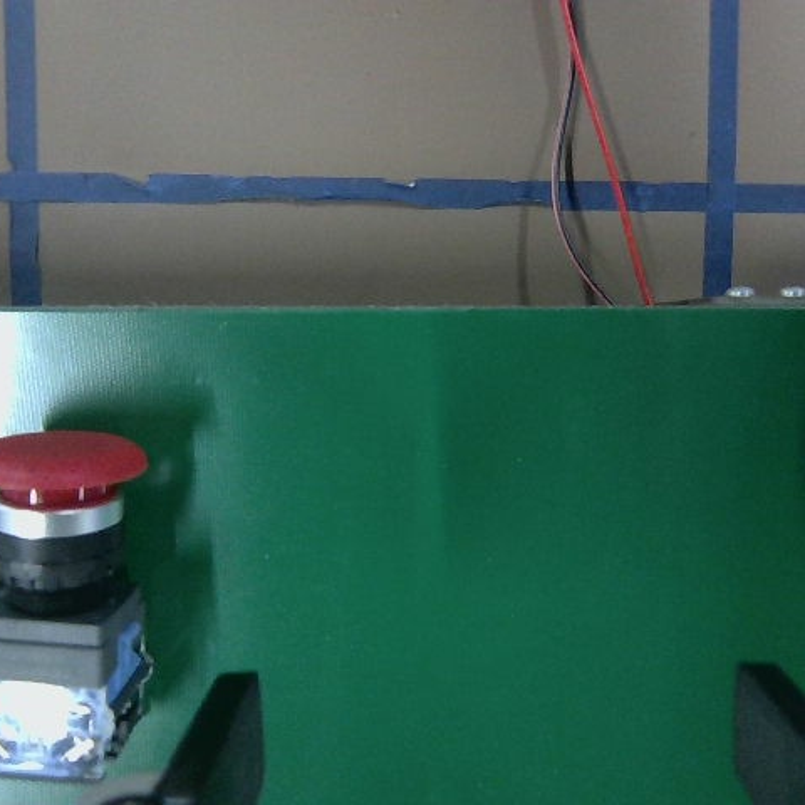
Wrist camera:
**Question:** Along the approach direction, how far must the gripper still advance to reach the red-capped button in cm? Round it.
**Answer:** 2 centimetres

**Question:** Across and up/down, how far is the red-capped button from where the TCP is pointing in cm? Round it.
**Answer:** left: 10 centimetres, up: 4 centimetres

